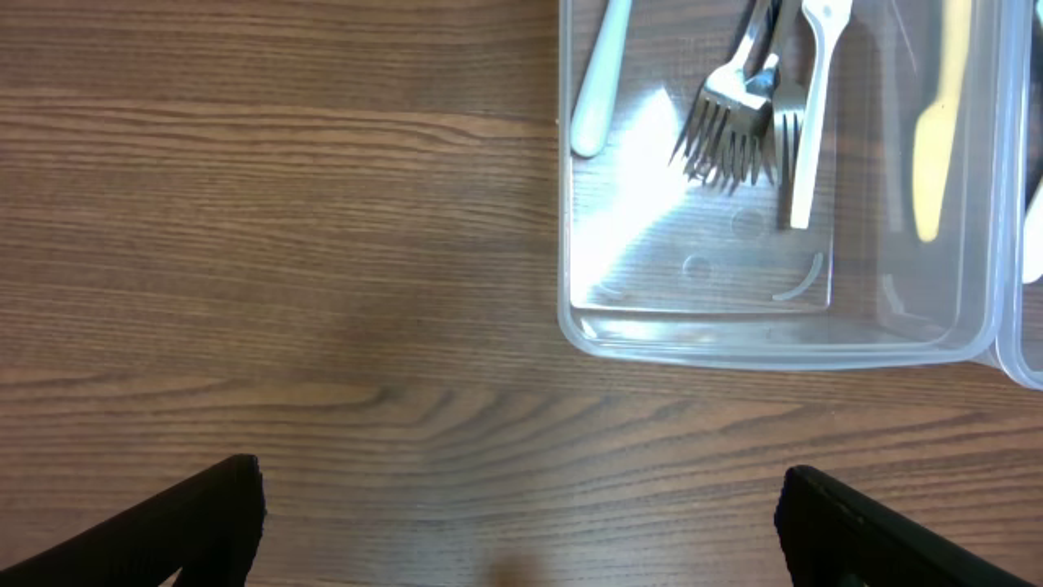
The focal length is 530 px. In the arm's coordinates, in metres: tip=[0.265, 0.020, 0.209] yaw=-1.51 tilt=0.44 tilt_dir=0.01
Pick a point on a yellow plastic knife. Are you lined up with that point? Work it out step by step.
Yellow plastic knife: at (936, 124)
Where the gripper would land: (513, 346)
Offset right in the image ≈ 0.244 m
Offset up in the image ≈ 0.131 m
Image right, in the arm's axes = (cos(yaw), sin(yaw)) = (cos(-1.51), sin(-1.51)) = (0.061, -0.998)
Image up, in the arm's axes = (-sin(yaw), cos(yaw)) = (0.998, 0.061)
Move = offset right · image right + offset up · image up = 0.244 · (0.061, -0.998) + 0.131 · (0.998, 0.061) = (0.146, -0.236) m
New position = tip + move = (0.265, 0.020) + (0.146, -0.236) = (0.411, -0.216) m
Length of the move = √(0.146² + (-0.236)²) = 0.278 m
Lined up (within 0.02 m)? 0.278 ≥ 0.02, so no
